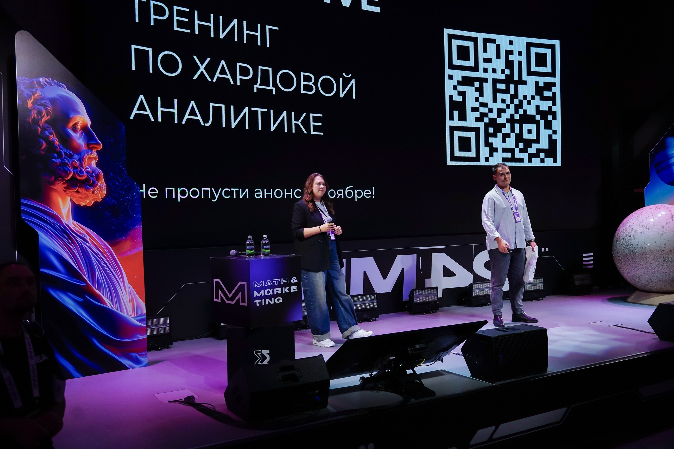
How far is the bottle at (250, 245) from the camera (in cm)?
478.0
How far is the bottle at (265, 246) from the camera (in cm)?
486.0
